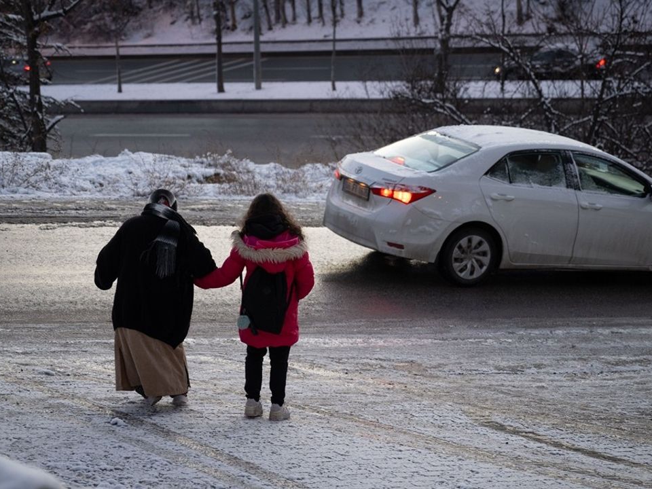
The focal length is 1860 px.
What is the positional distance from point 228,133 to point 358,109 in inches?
189

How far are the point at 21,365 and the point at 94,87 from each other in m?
45.6

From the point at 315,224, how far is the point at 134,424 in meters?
12.7

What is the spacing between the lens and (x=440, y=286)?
18019 mm

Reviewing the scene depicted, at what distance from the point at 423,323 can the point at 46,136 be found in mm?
18172

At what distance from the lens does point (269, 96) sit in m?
51.8

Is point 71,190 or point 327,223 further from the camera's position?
point 71,190

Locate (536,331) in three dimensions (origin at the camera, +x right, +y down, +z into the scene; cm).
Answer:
(176, 73, 1548)

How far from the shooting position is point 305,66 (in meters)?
67.6

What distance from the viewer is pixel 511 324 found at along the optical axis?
15.9m

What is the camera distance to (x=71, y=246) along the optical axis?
65.9 feet

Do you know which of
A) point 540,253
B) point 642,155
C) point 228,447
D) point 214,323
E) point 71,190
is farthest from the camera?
point 642,155

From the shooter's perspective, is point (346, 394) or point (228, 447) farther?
point (346, 394)

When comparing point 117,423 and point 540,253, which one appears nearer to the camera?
point 117,423

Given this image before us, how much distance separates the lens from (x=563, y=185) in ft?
60.4

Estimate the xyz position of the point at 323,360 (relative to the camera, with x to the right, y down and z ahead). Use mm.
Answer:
(-17, 846, 13500)

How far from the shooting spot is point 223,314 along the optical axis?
15849mm

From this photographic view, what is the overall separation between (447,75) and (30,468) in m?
29.6

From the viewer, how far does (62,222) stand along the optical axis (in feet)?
73.4

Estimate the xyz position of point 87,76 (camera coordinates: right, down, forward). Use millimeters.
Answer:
(-8602, -6074, 67160)

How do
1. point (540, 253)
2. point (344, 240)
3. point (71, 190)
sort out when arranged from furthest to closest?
1. point (71, 190)
2. point (344, 240)
3. point (540, 253)

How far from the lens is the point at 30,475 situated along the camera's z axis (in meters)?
3.07

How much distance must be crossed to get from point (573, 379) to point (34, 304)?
5103mm
